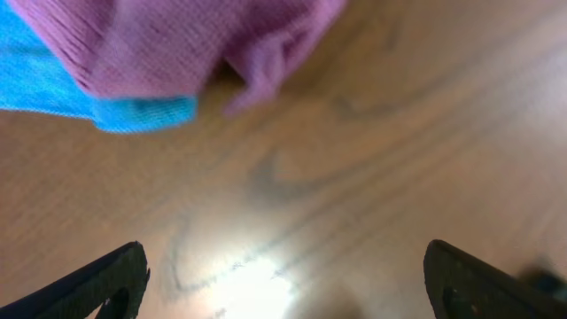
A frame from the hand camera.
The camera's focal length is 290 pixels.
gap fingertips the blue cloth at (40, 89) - 18 cm
